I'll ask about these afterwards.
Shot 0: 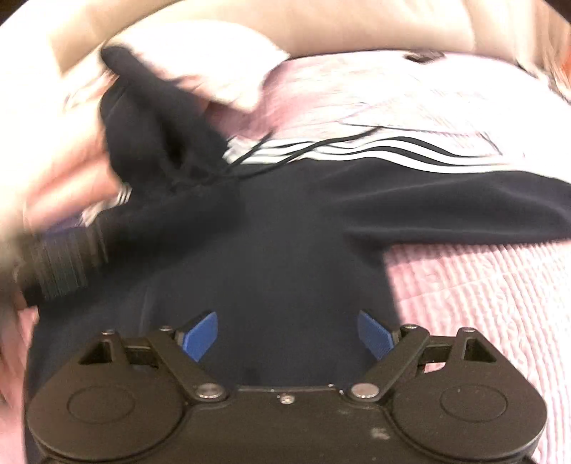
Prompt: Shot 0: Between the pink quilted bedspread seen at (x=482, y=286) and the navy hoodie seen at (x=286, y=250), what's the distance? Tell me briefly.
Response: Around 7.4 inches.

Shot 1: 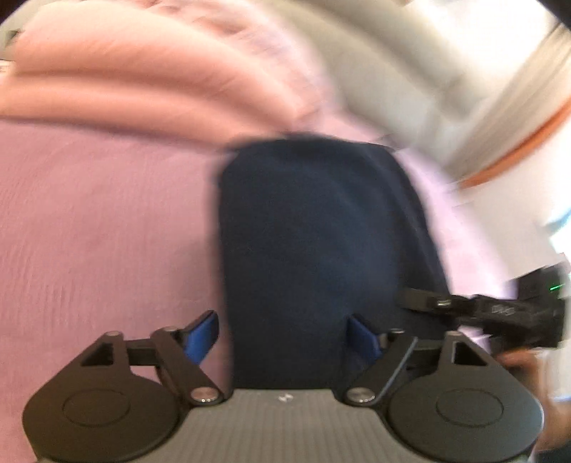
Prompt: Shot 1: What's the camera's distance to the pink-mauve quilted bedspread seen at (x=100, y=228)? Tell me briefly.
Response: Looks like 8.7 inches.

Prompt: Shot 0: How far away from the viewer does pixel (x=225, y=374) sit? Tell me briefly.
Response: Roughly 7.5 inches from the viewpoint.

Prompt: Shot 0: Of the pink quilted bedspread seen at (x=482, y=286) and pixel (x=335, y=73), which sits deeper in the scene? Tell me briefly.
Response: Probably pixel (x=335, y=73).

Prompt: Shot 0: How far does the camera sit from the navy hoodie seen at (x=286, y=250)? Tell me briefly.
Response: Roughly 10.0 inches from the viewpoint.

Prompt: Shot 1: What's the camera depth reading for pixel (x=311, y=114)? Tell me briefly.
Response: Close to 21.6 inches.

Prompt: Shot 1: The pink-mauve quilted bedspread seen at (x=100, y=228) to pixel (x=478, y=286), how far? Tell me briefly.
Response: Best guess: 38.1 inches.

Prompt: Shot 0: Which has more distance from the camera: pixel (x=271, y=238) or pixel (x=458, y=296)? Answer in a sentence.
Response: I'd go with pixel (x=271, y=238).

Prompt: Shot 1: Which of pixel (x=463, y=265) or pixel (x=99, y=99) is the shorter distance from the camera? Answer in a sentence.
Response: The nearer one is pixel (x=99, y=99).

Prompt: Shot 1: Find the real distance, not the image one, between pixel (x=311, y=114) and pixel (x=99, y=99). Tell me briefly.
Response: approx 17.5 inches

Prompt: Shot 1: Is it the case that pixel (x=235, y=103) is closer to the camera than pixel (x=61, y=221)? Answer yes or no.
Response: no

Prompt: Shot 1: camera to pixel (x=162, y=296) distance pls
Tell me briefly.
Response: Close to 8.6 inches.

